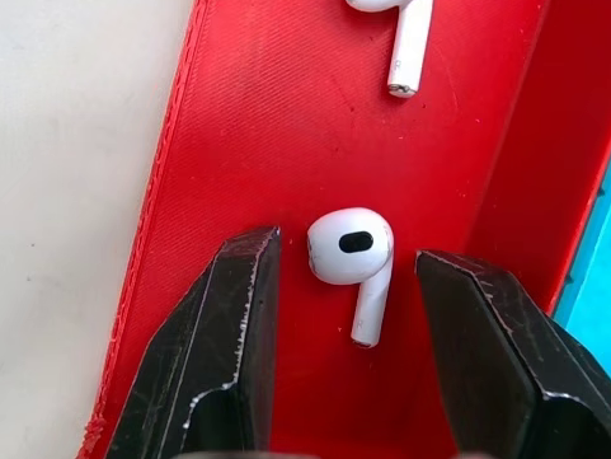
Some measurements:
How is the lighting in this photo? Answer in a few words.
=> Bright and clear
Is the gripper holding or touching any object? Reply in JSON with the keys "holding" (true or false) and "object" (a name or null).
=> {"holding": false, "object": null}
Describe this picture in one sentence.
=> Two black gripper fingers are open on either side of a white wireless earbud in a red container, with another white earbud partly visible at the top edge.
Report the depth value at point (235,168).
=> The picture puts point (235,168) at a depth of 0.103 m.
